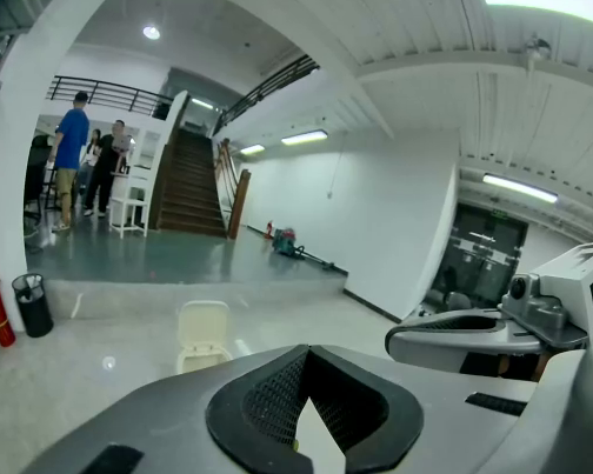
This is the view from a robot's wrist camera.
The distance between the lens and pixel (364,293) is 2.45 m.
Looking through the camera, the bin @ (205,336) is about 0.57 m away.
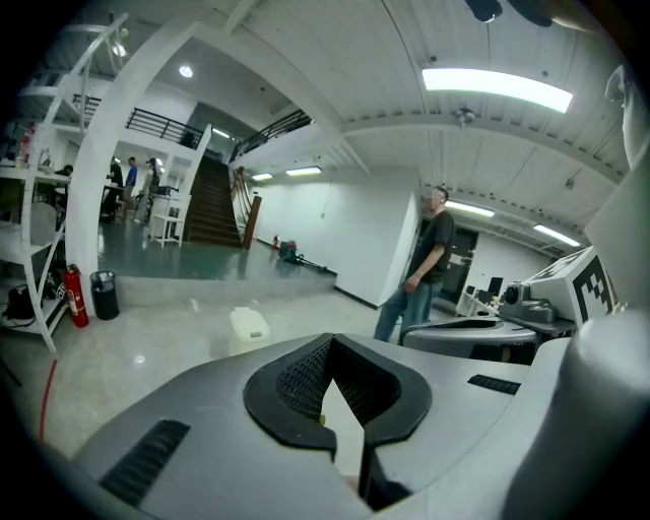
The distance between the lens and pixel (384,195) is 2.73 m.
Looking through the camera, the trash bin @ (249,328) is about 0.77 m away.
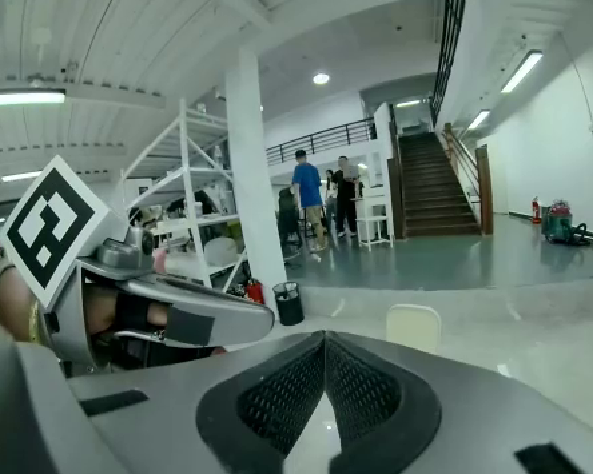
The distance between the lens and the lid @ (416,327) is 0.56 m.
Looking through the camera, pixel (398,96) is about 5.64 m away.
